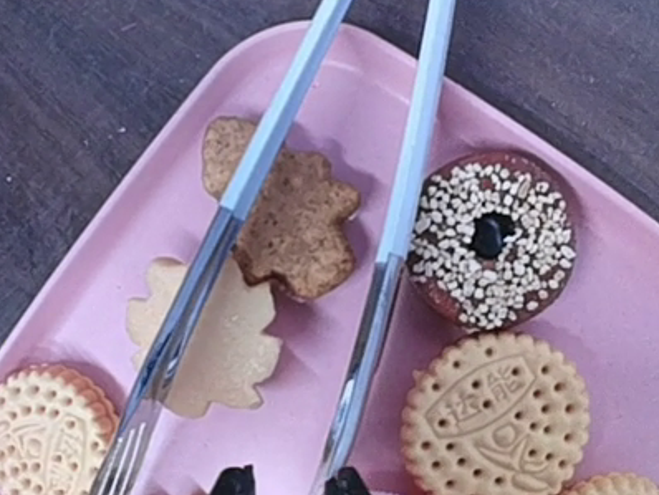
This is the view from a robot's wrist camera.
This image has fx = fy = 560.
Q: Point (416, 129) closer than point (111, 269)?
A: yes
Q: Can you tell how far point (605, 280) is from the camera? Roughly is fine. Reply in plain English.
A: Its depth is about 14 cm.
Q: Point (260, 224) from point (444, 126), distance? Roughly is fine. Reply in plain English.
A: approx 6 cm
Q: What is the distance between the camera and point (444, 126)? Roughly is fine. Reply in plain English.
A: The camera is 15 cm from point (444, 126).
Q: Let me know the depth of point (335, 158). Roughly is fine. Reply in plain English.
A: Roughly 15 cm from the viewpoint.
Q: Give me the direct distance from point (111, 269) to point (335, 158). Roughly is fine. Reply in plain English.
A: It comes to 7 cm.
Q: Point (260, 224) is how far from the camera? Roughly is fine. Reply in plain English.
A: Roughly 14 cm.
Q: From the camera, how far is point (123, 278)? Roughly is fine. Reply in plain English.
A: Roughly 16 cm.
